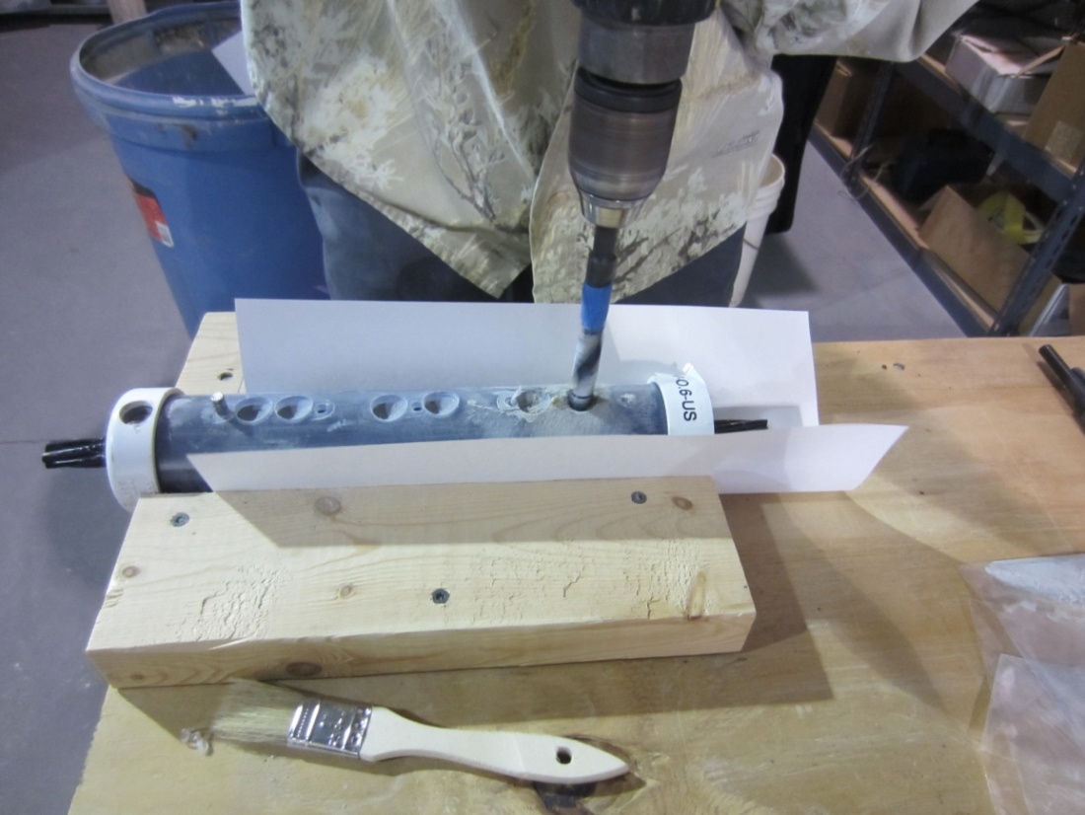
Give me the longest visible dimension of the paint brush. I need it in cm. Just the number. Answer: 18.8
Longest visible extent of the wooden 2x4 block at <419, 580>? I need it in cm. Just the number. Answer: 30.9
How big is the white pvc end cap at <133, 444> along its longest side? I need it in cm. Just the number. Answer: 6.3
Estimate the masonry drill bit's real width, not how big it looks in the image. I need it in cm. Just the number. Answer: 1.1
